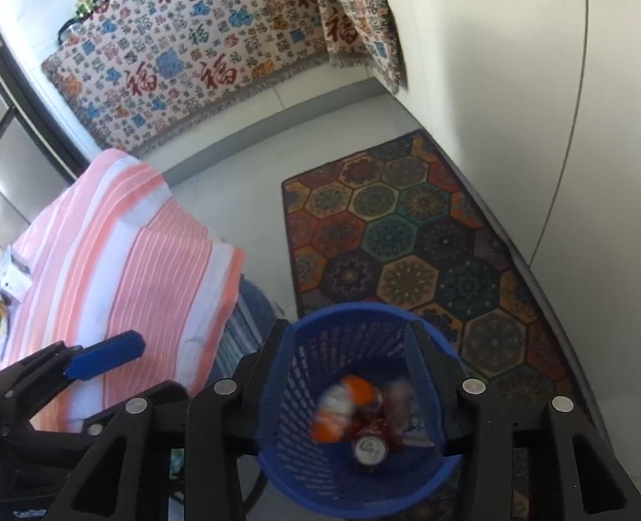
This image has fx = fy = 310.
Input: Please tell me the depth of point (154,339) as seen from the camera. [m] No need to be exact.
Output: Close to 0.24 m.
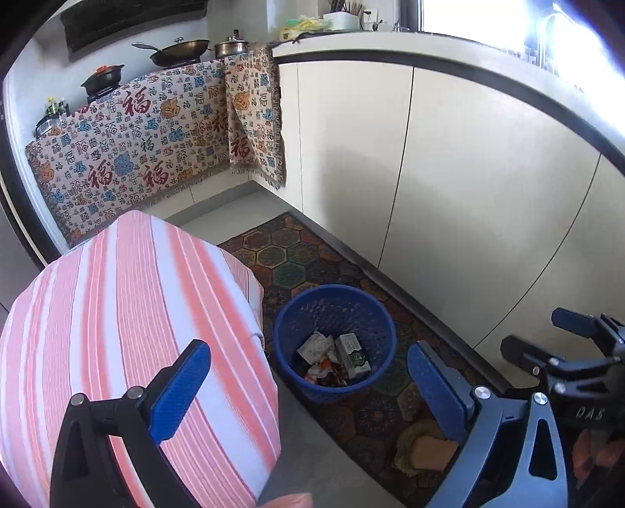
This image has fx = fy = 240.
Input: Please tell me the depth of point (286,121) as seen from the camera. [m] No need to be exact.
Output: Close to 0.76 m.
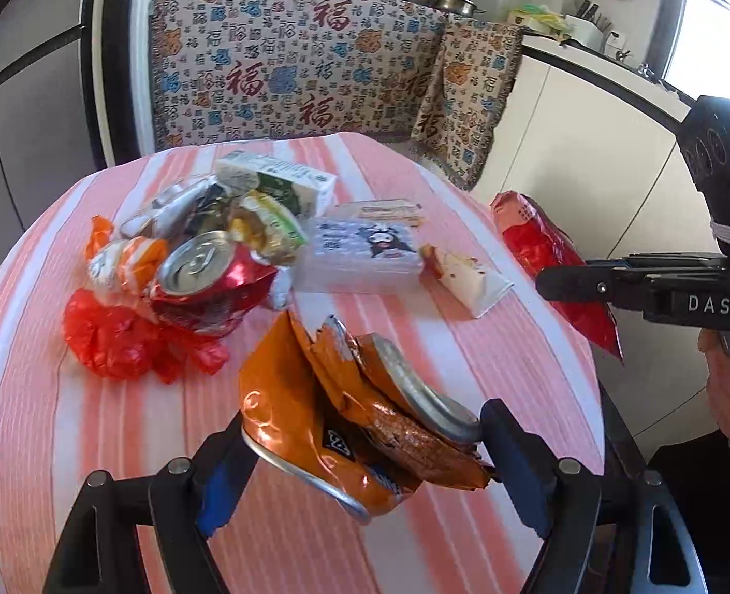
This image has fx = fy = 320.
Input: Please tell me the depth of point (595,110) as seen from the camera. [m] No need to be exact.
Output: Close to 0.52 m.
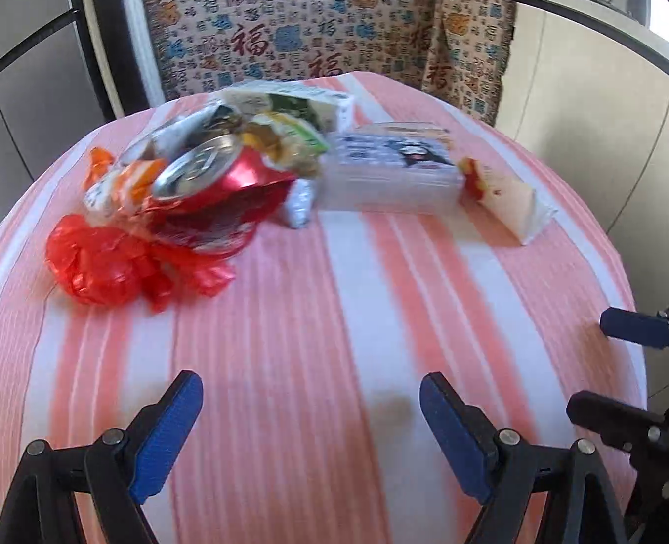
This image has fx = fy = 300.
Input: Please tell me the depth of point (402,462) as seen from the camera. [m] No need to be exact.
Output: Close to 0.10 m.
